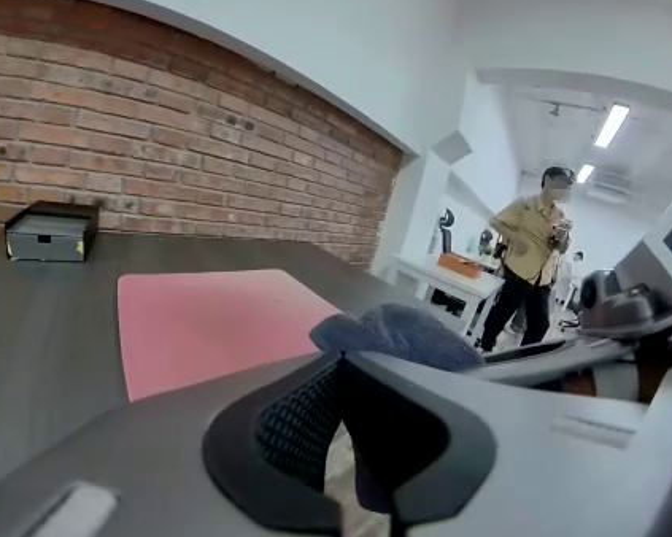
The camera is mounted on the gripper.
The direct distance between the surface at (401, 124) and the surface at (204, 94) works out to 39.5 in.
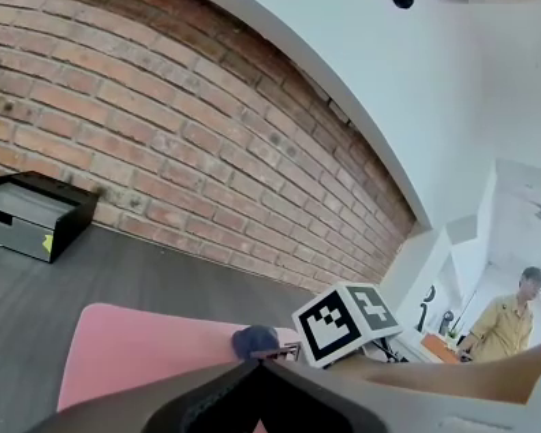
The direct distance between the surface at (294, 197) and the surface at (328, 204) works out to 6.9 in.
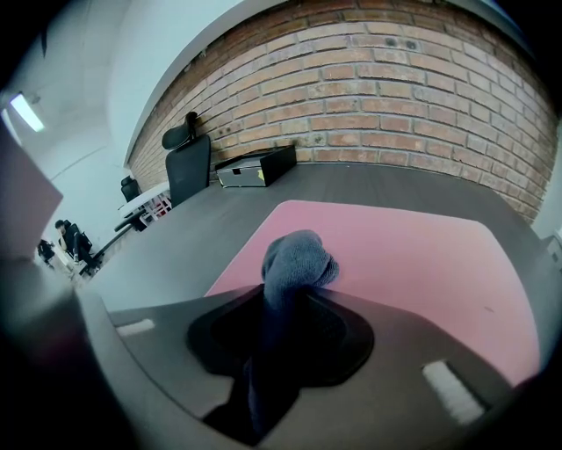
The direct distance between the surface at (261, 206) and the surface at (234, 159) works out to 12.6 in.
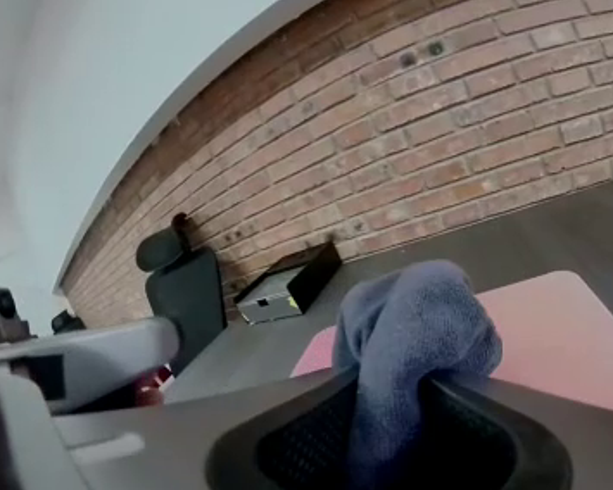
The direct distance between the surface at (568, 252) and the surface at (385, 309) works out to 16.1 in.
